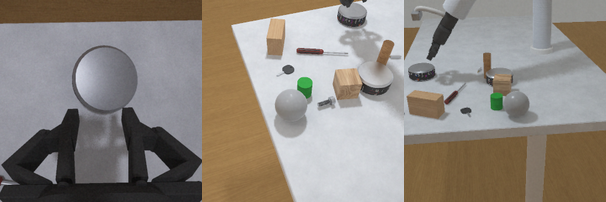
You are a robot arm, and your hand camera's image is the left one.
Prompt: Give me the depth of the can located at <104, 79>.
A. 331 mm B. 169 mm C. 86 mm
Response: B

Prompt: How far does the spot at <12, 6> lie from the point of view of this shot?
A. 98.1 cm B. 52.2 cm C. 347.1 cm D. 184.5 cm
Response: A

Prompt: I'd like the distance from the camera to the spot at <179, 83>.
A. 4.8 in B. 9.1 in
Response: B

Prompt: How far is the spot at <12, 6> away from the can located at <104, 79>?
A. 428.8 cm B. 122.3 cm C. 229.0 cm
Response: B

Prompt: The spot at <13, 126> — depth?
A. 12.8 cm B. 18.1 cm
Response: B

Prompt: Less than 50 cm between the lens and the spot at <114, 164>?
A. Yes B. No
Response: A

